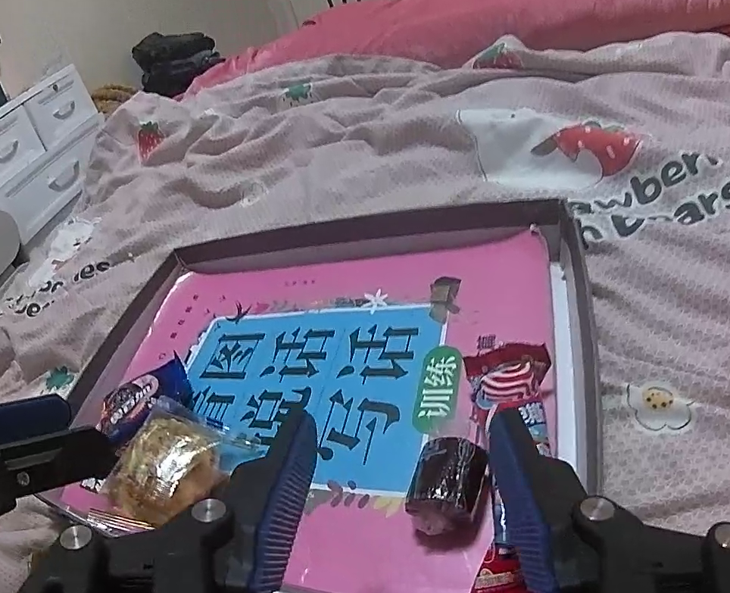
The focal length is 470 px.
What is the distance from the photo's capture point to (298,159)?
0.45 m

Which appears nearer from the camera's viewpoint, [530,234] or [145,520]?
[145,520]

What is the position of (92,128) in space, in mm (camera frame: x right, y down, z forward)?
(-974, -586, 1361)

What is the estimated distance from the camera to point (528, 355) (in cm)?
18.6

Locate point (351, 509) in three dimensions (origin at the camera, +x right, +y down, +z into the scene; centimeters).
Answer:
(-0.7, 8.9, 18.2)

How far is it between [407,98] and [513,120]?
7.21 inches

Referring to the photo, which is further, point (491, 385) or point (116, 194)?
point (116, 194)

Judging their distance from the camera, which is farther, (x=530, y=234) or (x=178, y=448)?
(x=530, y=234)

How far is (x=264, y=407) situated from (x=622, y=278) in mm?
204

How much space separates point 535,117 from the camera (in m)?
0.32

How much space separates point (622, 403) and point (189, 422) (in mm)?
202

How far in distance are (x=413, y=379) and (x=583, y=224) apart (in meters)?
0.14

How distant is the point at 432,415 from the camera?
20.5cm

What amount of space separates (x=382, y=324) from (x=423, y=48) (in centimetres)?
47.4

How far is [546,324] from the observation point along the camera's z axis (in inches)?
8.56

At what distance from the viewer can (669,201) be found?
0.24 metres

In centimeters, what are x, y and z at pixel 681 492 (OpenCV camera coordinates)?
(11.5, 7.3, 13.2)

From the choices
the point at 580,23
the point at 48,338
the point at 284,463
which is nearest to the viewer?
the point at 284,463

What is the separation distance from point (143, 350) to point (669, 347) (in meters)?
0.33

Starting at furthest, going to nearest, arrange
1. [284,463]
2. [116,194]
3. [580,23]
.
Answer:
[116,194], [580,23], [284,463]

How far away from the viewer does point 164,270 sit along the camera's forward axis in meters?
0.35

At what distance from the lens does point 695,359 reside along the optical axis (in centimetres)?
16.8

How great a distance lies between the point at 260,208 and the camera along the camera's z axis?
41.8 cm
